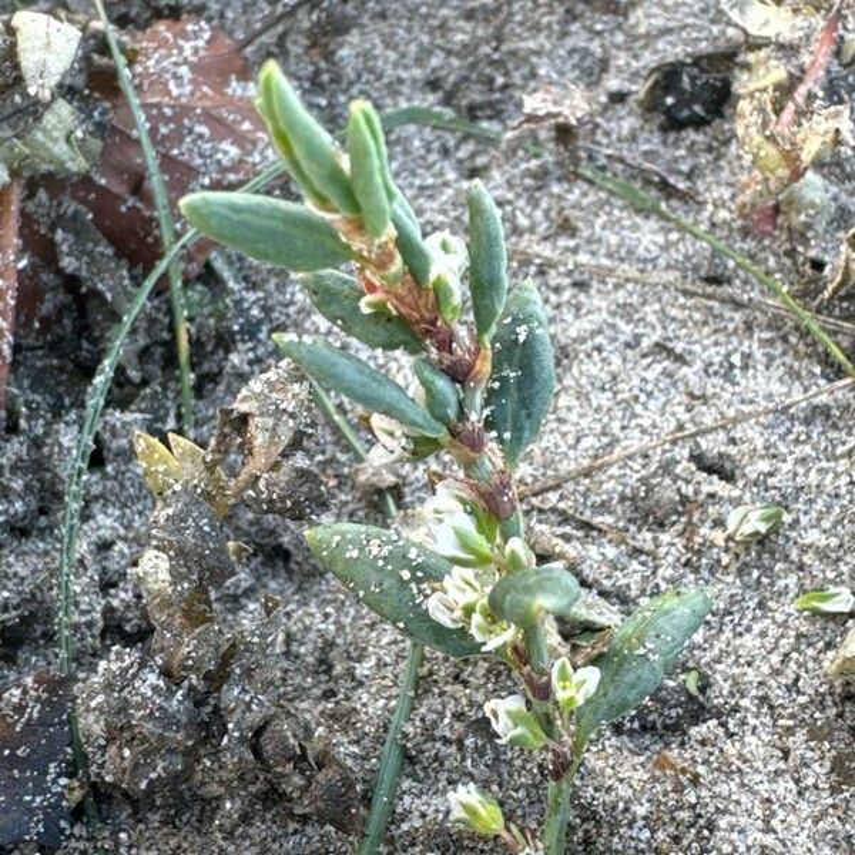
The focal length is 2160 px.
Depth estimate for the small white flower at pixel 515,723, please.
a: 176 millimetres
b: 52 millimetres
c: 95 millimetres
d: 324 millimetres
a
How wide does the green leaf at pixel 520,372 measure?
5 millimetres
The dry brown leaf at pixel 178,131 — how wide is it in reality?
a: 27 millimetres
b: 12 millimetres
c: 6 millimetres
a
